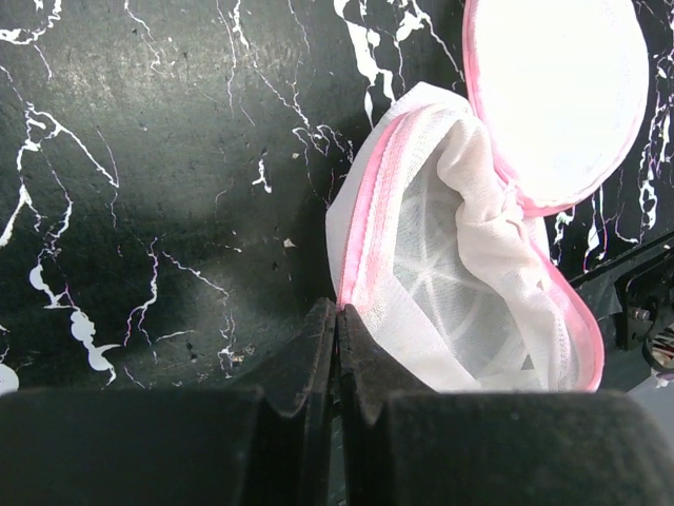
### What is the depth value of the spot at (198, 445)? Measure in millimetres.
Approximately 31 millimetres.

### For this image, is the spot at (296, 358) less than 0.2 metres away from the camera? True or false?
True.

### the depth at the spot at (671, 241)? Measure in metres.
Depth: 0.41 metres.

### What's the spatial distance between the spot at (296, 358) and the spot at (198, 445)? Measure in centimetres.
Roughly 6 centimetres.

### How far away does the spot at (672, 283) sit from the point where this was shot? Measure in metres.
The spot at (672, 283) sits about 0.40 metres away.

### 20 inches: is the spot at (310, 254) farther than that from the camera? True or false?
False.

